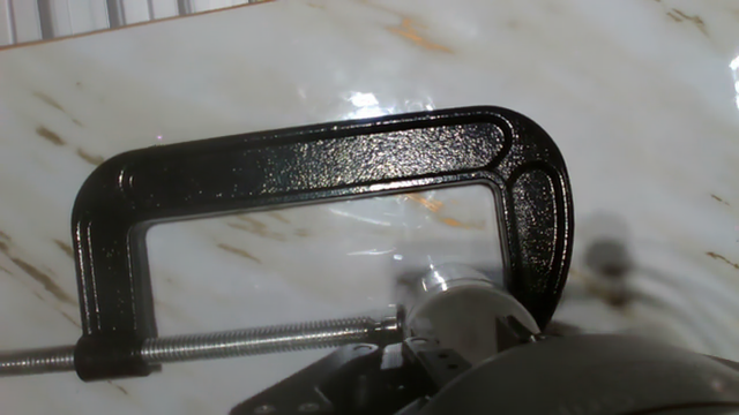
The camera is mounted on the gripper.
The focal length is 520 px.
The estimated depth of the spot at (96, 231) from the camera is 31.5 cm.
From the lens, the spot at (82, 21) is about 33.1 cm away.
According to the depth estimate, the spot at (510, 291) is 31.2 cm from the camera.
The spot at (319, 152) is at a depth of 31.1 cm.
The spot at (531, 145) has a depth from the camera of 30.5 cm.
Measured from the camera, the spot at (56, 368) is 31.9 cm away.
